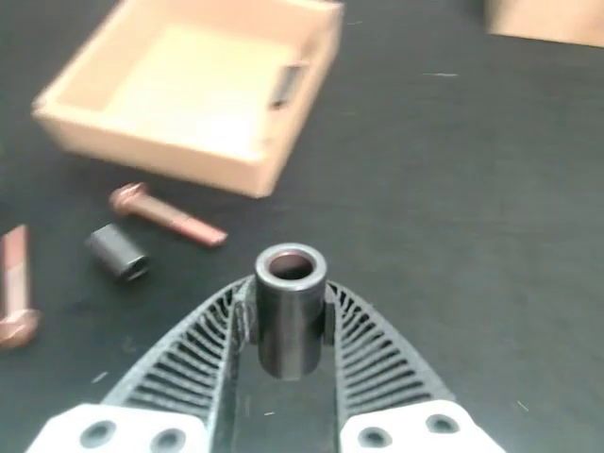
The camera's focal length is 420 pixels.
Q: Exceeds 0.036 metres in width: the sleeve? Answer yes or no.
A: No.
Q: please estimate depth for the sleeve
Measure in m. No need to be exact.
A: Relative to the camera, the sleeve sits at a depth of 0.11 metres.
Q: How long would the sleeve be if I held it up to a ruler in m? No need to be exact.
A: Taking its longest dimension, the sleeve measures about 0.04 metres.
